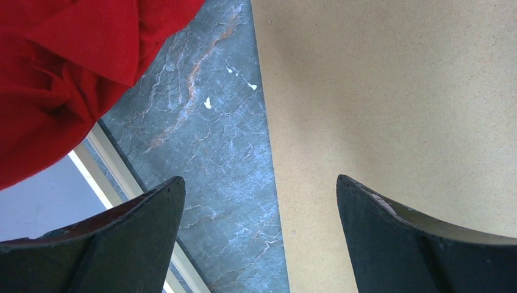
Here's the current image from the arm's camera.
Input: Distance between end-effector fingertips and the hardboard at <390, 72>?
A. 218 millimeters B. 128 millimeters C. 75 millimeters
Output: B. 128 millimeters
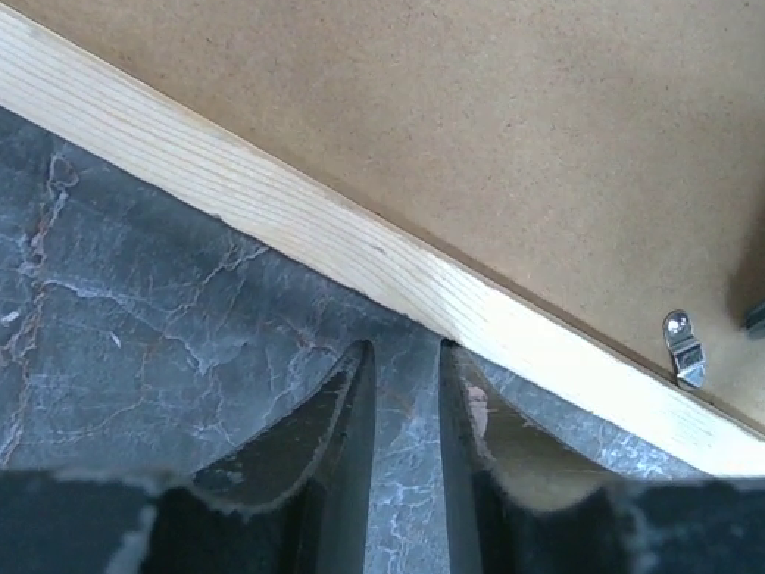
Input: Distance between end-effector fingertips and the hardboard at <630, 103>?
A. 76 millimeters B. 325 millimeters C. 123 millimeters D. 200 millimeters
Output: A. 76 millimeters
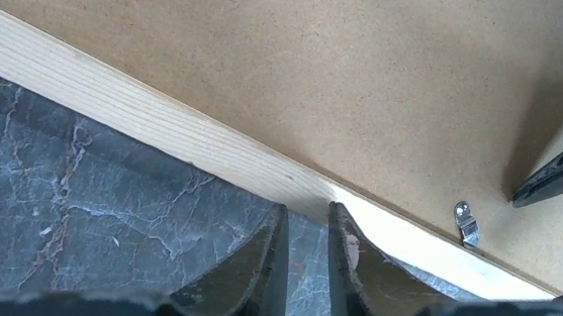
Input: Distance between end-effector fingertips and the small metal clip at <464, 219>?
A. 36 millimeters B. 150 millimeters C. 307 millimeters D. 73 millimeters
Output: D. 73 millimeters
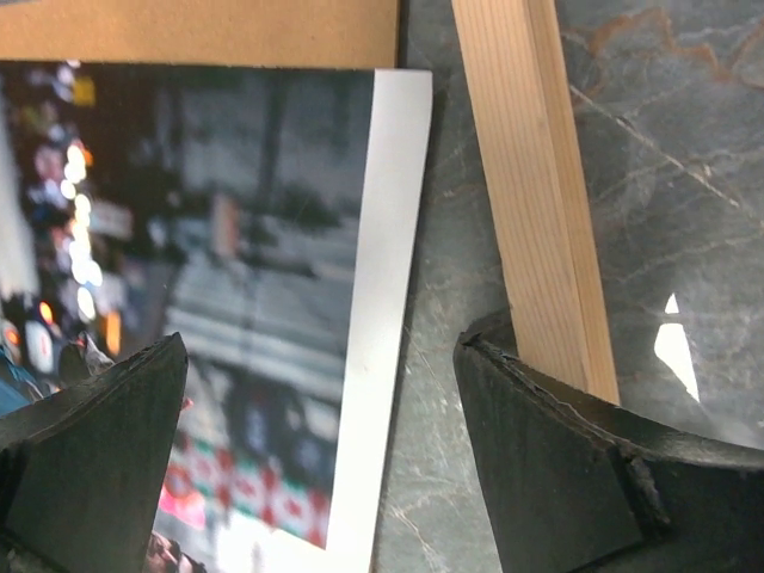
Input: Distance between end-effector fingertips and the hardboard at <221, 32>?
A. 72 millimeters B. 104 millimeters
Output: B. 104 millimeters
